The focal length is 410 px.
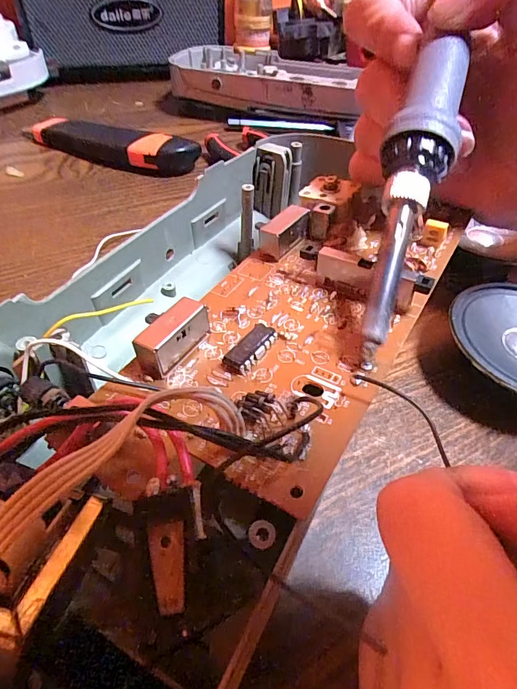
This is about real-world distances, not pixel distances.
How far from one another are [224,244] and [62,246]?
4.00 inches

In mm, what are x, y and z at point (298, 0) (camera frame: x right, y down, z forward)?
(53, -461, 553)

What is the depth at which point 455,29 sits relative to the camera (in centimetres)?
12.9

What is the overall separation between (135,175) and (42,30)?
8.86 inches

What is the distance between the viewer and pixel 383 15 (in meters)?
0.15

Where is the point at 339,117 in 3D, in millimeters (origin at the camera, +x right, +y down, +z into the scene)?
(75, -212, 386)

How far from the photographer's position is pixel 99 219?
27.5 centimetres

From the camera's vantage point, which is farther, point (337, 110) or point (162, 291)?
point (337, 110)

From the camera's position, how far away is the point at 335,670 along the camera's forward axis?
0.390ft

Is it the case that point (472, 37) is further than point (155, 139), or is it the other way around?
point (155, 139)

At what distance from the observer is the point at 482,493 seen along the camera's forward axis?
0.271ft

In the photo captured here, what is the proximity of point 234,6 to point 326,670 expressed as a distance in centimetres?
67.7

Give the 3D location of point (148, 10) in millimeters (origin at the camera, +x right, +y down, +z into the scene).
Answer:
(-112, -341, 422)

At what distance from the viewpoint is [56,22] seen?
40.3 centimetres

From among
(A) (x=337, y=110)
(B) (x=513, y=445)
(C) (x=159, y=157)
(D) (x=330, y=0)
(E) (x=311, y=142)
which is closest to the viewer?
(B) (x=513, y=445)

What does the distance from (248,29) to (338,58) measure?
127 mm

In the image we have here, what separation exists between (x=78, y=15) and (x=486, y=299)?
0.47m

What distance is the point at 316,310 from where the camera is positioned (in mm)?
140

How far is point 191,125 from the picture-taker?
1.278 ft

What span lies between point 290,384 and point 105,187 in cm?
25.3

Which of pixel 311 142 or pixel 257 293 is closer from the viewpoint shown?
pixel 257 293

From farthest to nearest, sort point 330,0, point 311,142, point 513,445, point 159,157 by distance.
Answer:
point 330,0 → point 159,157 → point 311,142 → point 513,445

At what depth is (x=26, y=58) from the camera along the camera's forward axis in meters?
0.38
